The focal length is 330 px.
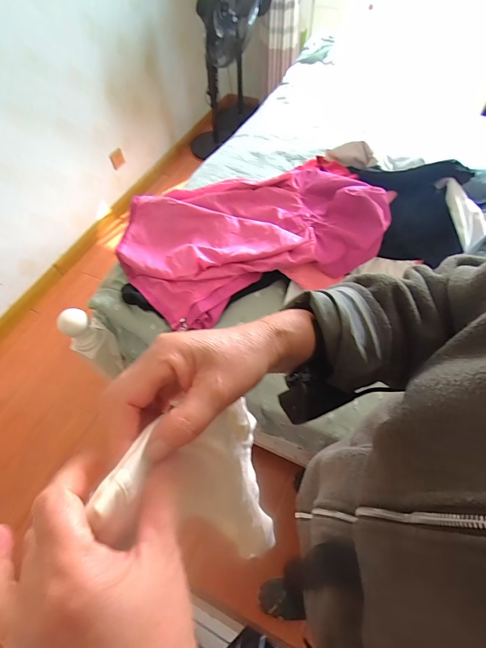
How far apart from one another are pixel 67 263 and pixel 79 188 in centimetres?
35.8

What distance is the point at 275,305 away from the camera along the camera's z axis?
0.854 m

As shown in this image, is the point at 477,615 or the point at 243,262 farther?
the point at 243,262

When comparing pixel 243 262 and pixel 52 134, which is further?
pixel 52 134

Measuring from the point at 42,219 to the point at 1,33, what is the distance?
627 millimetres

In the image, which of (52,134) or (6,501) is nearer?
(6,501)

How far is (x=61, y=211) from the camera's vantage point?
5.012 ft

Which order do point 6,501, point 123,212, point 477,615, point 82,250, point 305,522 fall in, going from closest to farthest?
1. point 477,615
2. point 305,522
3. point 6,501
4. point 82,250
5. point 123,212

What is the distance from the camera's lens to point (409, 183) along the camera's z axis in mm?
862

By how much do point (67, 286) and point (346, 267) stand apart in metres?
1.280

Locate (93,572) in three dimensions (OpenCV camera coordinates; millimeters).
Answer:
(-64, 105, 141)

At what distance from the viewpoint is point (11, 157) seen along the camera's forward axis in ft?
4.207

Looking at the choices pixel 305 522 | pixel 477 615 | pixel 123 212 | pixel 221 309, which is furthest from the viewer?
pixel 123 212

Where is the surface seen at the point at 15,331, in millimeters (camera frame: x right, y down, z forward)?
(-942, 31, 1370)

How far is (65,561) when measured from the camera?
5.49 inches

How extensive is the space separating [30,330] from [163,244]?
2.887 ft

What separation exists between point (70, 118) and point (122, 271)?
3.190 feet

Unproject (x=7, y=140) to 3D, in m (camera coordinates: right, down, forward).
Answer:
(-0.887, -0.693, 1.251)

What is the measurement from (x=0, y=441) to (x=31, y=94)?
1285 millimetres

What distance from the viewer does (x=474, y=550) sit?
6.51 inches

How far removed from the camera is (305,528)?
45.2 cm

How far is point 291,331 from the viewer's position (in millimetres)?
247

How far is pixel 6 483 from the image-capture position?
1.163 m
